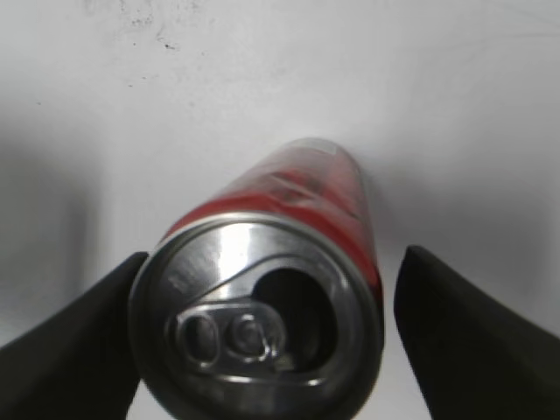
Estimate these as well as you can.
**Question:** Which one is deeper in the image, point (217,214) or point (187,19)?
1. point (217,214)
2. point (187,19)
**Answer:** 2

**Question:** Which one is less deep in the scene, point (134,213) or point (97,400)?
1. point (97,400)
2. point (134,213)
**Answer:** 1

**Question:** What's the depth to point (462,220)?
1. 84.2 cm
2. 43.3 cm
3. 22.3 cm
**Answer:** 3

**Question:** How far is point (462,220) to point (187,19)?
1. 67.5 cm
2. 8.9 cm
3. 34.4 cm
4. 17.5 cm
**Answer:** 4

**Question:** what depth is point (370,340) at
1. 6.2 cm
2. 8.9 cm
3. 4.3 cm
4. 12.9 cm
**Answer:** 2

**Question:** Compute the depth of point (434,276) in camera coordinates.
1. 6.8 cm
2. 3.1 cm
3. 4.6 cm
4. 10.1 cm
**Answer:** 4

